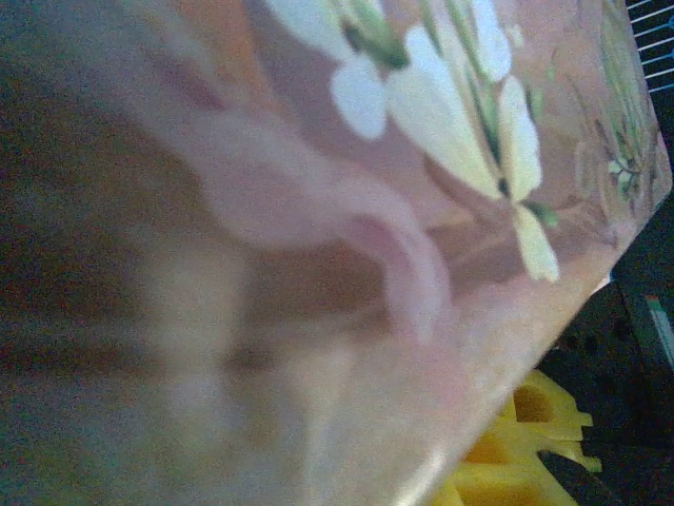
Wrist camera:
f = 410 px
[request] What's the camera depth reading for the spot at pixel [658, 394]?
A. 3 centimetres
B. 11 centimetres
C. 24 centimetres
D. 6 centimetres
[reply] B. 11 centimetres
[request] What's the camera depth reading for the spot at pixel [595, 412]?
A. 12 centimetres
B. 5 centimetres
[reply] A. 12 centimetres
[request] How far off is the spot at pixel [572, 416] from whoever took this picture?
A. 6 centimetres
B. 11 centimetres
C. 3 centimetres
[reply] B. 11 centimetres
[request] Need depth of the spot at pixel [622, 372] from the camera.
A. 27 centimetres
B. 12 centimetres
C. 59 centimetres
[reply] B. 12 centimetres
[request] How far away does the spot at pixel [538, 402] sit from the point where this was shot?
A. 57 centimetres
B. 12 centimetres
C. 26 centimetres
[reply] B. 12 centimetres
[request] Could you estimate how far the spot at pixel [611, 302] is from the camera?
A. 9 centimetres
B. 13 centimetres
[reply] B. 13 centimetres
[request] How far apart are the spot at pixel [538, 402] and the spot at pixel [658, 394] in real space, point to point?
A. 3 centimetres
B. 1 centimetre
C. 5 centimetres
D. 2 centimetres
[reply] A. 3 centimetres
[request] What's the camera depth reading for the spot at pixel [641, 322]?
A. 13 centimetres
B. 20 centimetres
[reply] A. 13 centimetres
